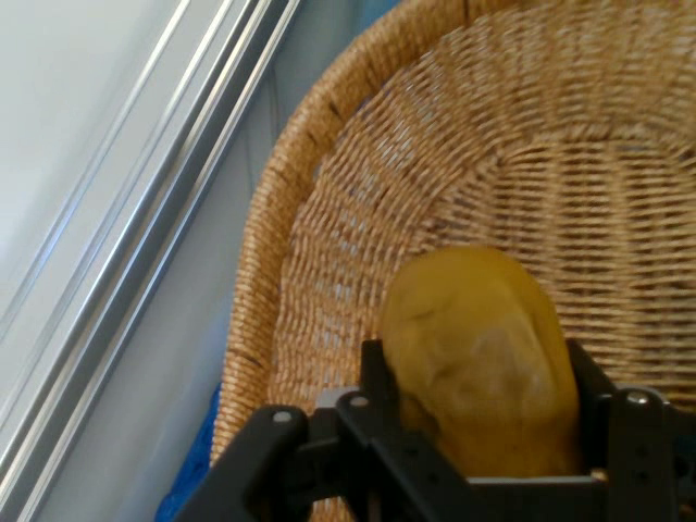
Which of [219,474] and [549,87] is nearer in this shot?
[219,474]

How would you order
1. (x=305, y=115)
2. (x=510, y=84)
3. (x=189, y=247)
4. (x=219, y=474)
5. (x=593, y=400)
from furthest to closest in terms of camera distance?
(x=189, y=247) > (x=510, y=84) > (x=305, y=115) > (x=593, y=400) > (x=219, y=474)

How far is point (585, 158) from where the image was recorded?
0.951 ft

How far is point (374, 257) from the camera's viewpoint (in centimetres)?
29.4

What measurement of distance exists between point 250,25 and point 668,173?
277 mm

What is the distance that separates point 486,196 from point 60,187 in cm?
26.8

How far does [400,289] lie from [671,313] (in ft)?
0.485

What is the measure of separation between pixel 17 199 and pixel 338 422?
0.347 meters

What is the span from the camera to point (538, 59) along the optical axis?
0.283m

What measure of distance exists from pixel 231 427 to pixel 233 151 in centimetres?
27.7

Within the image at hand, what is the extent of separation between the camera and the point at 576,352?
0.165 meters

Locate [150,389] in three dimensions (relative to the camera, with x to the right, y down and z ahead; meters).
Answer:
(-0.145, 0.095, 0.484)

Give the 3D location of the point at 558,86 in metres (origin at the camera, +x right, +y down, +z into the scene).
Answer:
(0.091, -0.076, 0.289)

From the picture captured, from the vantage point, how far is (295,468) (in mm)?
129

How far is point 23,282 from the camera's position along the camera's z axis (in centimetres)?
39.9

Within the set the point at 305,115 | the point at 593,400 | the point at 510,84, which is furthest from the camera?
the point at 510,84

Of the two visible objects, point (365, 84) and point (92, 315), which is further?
point (92, 315)

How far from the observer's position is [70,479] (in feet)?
1.438

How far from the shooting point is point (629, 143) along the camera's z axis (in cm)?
28.6

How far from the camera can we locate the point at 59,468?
16.44 inches

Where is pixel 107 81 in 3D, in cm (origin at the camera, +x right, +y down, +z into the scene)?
(-15.5, -11.5, 42.5)

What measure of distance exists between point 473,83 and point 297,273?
11.4cm

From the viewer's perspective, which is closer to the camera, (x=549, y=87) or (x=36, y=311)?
(x=549, y=87)
